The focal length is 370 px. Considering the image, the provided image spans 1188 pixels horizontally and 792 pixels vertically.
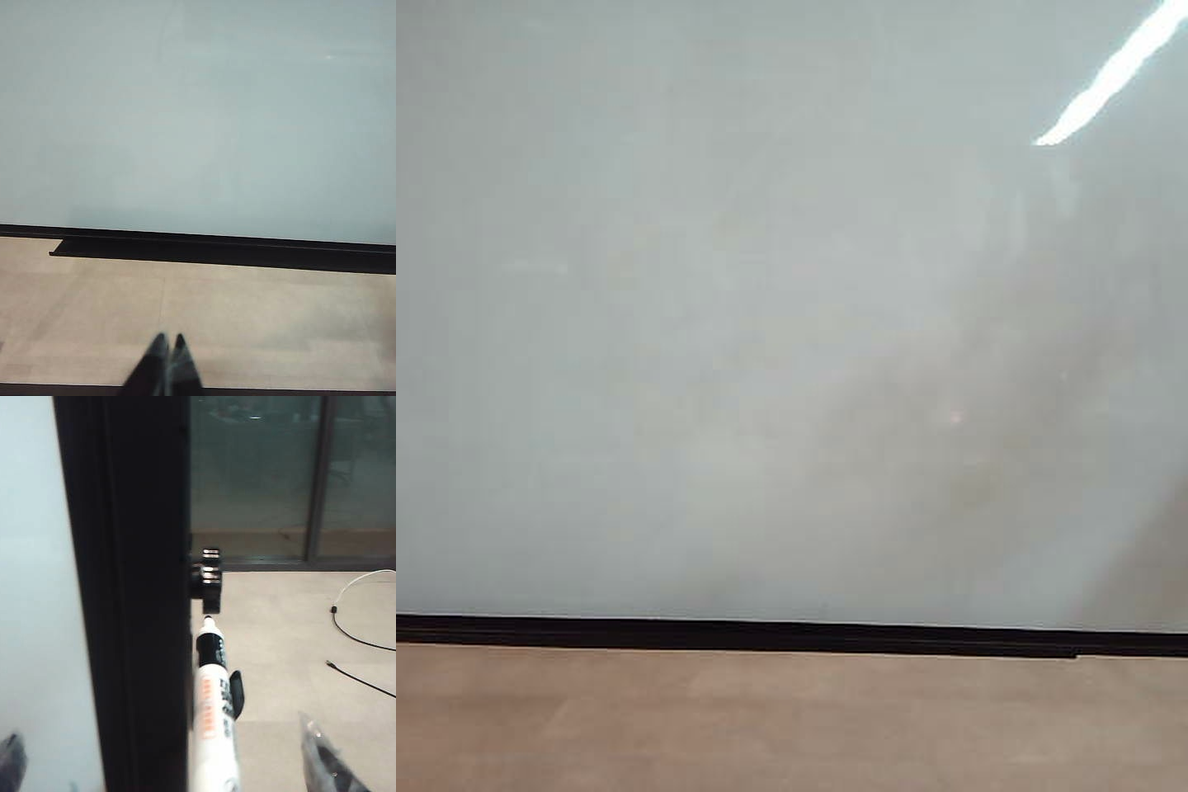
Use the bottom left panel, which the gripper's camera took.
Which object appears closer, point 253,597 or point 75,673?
point 75,673

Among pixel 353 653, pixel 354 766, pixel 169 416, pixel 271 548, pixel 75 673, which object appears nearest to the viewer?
pixel 169 416

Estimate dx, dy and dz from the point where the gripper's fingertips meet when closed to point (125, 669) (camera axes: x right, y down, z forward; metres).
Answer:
(-0.015, -0.012, 0.029)

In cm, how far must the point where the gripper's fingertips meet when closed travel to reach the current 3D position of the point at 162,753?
5.0

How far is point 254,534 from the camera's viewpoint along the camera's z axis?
2.106 m

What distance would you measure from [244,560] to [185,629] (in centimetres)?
208.6

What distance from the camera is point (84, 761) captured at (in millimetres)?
162

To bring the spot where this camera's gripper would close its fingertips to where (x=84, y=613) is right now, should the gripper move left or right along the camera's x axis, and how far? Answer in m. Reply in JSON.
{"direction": "left", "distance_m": 0.029}

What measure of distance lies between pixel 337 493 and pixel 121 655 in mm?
2106

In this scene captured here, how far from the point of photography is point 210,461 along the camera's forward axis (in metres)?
1.910

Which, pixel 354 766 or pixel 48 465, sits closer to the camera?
pixel 48 465

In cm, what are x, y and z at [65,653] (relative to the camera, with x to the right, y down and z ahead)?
(-4.8, 2.2, 13.6)

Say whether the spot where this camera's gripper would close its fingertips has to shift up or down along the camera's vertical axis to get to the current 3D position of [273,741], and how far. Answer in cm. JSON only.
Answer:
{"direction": "down", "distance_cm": 41.1}

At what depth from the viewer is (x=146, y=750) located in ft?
0.459

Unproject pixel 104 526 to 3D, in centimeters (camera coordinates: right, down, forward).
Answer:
(-2.6, -1.9, 10.5)

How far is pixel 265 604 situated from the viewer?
6.175 ft

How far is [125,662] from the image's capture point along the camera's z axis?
123 millimetres

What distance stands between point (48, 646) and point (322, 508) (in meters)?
2.088

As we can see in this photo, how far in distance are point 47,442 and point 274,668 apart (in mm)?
1423

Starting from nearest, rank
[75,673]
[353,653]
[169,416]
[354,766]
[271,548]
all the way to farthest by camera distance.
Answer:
[169,416] < [75,673] < [354,766] < [353,653] < [271,548]

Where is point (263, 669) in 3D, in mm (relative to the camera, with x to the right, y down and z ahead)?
(252, 290, 1441)

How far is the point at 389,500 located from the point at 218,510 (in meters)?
0.922

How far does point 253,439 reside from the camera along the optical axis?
1.869 meters

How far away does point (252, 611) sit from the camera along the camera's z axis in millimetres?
1823

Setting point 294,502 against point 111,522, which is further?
point 294,502

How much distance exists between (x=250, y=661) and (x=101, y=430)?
56.88 inches

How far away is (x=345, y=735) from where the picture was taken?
3.833ft
